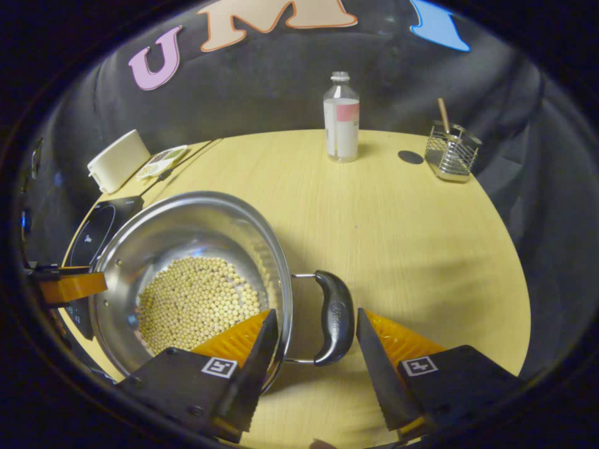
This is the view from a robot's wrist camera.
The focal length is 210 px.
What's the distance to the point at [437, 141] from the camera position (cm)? 28.6 cm
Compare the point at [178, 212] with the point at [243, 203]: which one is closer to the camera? the point at [243, 203]
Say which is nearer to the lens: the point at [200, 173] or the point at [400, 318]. the point at [400, 318]
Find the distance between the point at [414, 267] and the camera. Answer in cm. 20.1 cm
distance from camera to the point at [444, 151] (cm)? 25.5 cm
